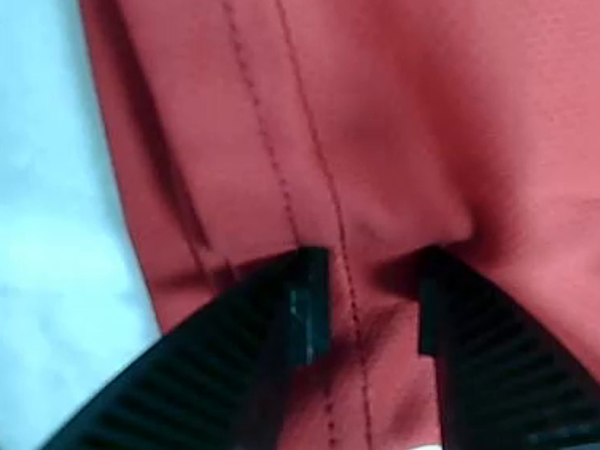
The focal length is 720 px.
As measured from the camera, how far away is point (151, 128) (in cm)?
10.9

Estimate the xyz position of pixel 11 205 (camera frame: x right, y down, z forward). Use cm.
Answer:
(-4.7, -0.3, 12.2)

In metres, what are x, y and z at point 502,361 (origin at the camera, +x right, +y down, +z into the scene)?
(0.027, 0.018, 0.096)

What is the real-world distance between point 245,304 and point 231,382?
17mm

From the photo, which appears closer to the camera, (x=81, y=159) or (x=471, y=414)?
(x=471, y=414)

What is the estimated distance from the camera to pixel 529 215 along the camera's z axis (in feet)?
0.378

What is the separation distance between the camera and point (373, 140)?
0.367ft

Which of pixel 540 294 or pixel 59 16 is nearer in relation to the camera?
pixel 59 16

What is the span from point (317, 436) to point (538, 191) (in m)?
0.067

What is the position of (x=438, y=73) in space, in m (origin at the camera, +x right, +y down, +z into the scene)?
(0.021, -0.023, 0.105)

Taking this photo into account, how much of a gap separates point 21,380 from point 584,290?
106 millimetres

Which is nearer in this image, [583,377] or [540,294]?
[583,377]

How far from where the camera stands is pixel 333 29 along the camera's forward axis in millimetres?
102

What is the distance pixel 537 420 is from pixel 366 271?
0.146 ft

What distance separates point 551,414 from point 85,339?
85mm

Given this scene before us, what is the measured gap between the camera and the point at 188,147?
0.358ft

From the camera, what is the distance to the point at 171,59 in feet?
0.336

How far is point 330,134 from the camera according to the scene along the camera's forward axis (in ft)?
0.363

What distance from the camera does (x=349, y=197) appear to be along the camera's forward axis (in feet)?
0.381

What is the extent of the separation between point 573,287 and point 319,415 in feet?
0.180

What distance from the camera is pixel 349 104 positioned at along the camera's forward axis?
10.8 cm
